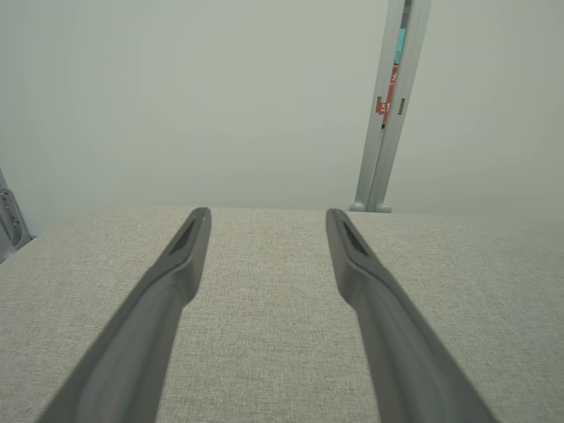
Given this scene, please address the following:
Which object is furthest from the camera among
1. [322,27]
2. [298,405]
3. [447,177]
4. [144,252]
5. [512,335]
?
[447,177]

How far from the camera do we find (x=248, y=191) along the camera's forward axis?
740mm

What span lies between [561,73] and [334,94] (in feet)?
1.606

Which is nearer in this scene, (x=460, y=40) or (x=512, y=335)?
(x=512, y=335)

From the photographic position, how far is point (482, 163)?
0.713 metres

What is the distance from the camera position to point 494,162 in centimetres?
71.4

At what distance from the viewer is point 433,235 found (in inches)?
15.42

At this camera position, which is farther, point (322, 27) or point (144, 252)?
point (322, 27)

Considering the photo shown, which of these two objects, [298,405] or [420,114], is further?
[420,114]

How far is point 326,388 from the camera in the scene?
0.666 ft

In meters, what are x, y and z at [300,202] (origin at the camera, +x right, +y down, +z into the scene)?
(0.049, -0.023, 0.760)

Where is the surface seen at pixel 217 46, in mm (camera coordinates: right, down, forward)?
(-135, -347, 579)

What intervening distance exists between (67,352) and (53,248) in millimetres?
183

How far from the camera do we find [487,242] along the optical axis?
380 mm

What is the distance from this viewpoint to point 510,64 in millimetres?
609

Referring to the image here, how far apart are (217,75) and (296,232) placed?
1.405 ft

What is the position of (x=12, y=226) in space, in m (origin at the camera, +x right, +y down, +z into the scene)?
(-0.765, 0.044, 0.736)

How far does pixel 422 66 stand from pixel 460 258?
457 mm

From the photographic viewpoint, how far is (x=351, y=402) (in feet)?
0.643

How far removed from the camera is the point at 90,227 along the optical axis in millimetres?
380

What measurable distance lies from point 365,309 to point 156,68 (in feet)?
2.250

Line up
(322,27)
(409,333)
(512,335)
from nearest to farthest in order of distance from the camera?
(409,333), (512,335), (322,27)

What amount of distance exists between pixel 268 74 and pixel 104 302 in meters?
0.538
